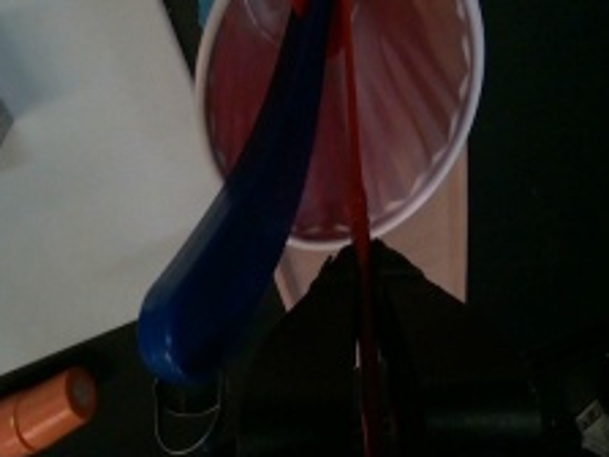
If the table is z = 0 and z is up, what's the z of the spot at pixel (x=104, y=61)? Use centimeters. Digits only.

0.0

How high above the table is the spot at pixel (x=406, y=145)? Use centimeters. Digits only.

9.0

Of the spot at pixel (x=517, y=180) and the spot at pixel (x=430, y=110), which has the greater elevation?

spot at pixel (x=430, y=110)

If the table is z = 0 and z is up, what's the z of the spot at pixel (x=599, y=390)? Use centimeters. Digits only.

2.3

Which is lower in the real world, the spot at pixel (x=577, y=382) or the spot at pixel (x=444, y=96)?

spot at pixel (x=577, y=382)

